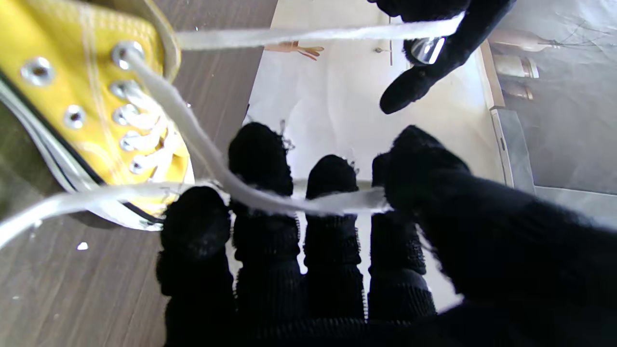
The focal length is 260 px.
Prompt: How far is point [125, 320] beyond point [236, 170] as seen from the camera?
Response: Just about 6.3 inches.

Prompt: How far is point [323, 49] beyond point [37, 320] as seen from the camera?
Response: Just about 17.1 inches.

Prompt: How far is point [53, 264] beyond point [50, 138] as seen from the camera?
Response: Just about 1.3 inches.

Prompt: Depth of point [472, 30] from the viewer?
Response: Roughly 5.9 inches.

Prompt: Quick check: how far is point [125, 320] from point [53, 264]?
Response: I'd say 4.8 inches.

